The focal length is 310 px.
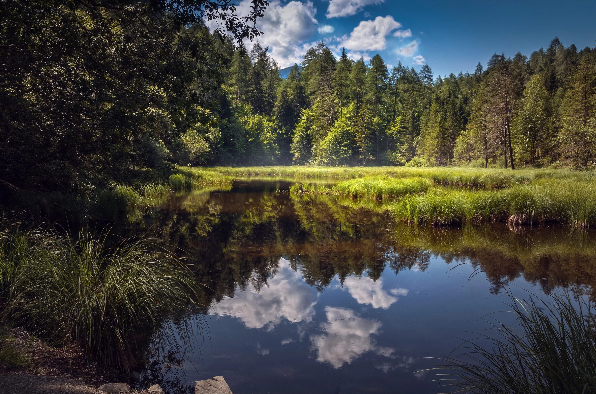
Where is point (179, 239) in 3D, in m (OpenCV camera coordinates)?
(-3.30, 1.18, 8.62)

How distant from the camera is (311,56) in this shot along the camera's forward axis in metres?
65.6

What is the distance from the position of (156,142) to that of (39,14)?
673 inches

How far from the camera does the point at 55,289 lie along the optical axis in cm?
330

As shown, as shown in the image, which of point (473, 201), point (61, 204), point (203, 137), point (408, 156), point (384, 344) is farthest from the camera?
point (408, 156)

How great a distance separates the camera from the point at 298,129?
56.7m

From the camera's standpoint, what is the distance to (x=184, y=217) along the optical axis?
11.8 meters

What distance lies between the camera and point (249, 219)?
38.8ft

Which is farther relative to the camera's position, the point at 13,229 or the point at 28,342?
the point at 13,229

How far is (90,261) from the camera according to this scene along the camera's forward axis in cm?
352

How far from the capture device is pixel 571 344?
81.1 inches

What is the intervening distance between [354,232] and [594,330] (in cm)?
680

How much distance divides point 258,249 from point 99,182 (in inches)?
172

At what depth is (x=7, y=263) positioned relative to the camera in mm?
3549

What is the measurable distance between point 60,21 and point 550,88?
219 ft

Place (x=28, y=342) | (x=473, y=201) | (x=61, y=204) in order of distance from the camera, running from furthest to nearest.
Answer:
(x=473, y=201) > (x=61, y=204) > (x=28, y=342)

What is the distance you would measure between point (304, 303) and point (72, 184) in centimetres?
564

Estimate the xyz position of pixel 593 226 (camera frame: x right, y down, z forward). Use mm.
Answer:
(8757, 872, 9148)

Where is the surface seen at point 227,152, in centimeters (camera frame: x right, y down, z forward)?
(-1073, -671, 4669)

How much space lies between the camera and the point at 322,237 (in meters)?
9.05

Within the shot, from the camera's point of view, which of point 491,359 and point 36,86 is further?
point 36,86

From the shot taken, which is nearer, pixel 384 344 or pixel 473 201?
pixel 384 344

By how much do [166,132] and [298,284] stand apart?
20.7 meters
